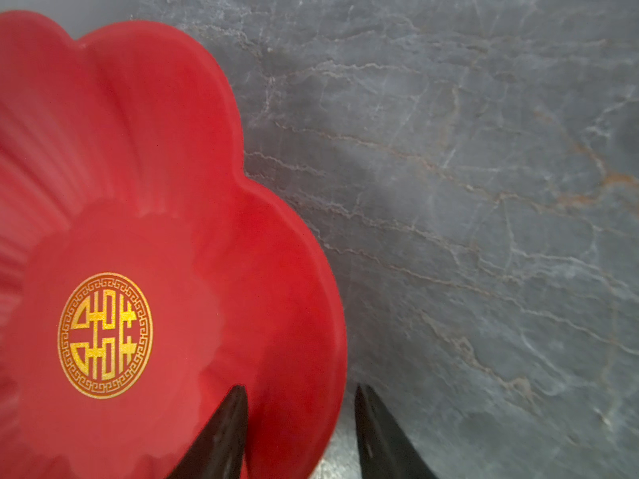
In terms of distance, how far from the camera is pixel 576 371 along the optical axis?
0.11 meters

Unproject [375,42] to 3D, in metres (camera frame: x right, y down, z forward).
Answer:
(0.027, -0.090, 0.135)

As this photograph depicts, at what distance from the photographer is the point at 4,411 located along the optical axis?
0.11 metres

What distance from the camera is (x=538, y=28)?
0.12m

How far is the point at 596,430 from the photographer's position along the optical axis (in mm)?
102

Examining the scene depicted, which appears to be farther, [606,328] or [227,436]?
[606,328]

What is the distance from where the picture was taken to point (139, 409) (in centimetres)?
11.3

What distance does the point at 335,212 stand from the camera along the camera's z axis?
0.415 ft

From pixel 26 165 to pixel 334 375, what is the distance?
16.5 centimetres

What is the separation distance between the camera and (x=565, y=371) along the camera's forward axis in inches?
4.18

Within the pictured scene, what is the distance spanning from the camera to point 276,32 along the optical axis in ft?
0.47

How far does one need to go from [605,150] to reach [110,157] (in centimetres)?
21.3

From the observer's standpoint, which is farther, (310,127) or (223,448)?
(310,127)

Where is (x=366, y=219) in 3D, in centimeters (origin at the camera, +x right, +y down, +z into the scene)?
(2.1, -0.8, 12.4)

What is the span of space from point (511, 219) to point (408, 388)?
3.06 inches

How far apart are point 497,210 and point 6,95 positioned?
214mm
